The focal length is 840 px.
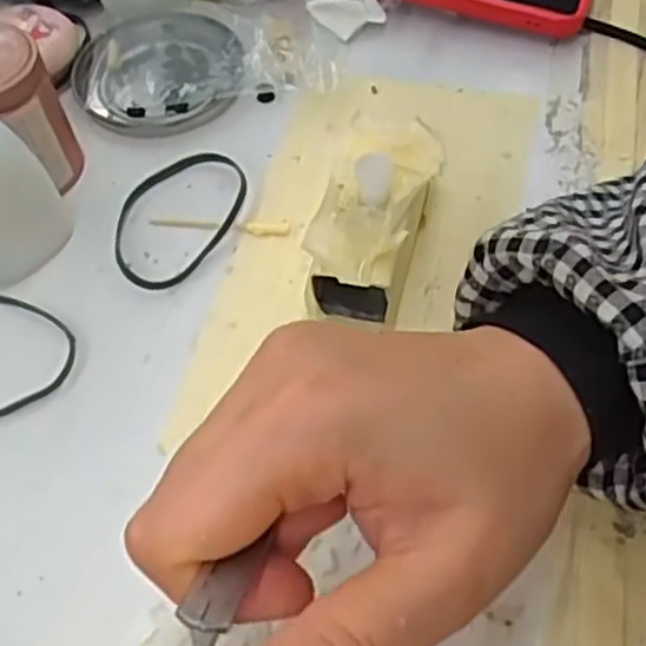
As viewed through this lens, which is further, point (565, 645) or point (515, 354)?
point (565, 645)

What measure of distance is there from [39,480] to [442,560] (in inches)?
6.63

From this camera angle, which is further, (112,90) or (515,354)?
(112,90)

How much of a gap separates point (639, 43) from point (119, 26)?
0.852 ft

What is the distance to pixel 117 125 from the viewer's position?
39.0cm

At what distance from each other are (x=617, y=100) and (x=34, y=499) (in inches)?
11.63

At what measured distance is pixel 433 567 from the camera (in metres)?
0.18

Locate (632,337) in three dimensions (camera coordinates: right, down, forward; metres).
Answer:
(0.078, 0.004, 0.208)

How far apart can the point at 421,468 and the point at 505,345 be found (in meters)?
0.05

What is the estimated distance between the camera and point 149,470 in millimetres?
304

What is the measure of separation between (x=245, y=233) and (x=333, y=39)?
124mm

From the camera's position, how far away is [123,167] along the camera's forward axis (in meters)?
0.38

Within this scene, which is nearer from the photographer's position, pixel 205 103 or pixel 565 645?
pixel 565 645

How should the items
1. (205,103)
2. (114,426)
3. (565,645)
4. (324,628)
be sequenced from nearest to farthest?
(324,628) → (565,645) → (114,426) → (205,103)

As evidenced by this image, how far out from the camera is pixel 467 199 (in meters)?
0.35

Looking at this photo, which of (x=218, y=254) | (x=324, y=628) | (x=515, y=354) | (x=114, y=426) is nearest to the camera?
(x=324, y=628)

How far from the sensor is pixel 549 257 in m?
0.23

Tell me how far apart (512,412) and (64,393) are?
0.18 m

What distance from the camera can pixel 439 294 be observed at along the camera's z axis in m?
0.33

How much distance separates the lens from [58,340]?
0.33m

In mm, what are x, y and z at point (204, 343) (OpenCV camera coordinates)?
(-44, 7, 329)

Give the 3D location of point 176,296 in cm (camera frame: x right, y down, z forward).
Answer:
(-5.7, -1.1, 34.0)

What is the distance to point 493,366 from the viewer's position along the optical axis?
218mm
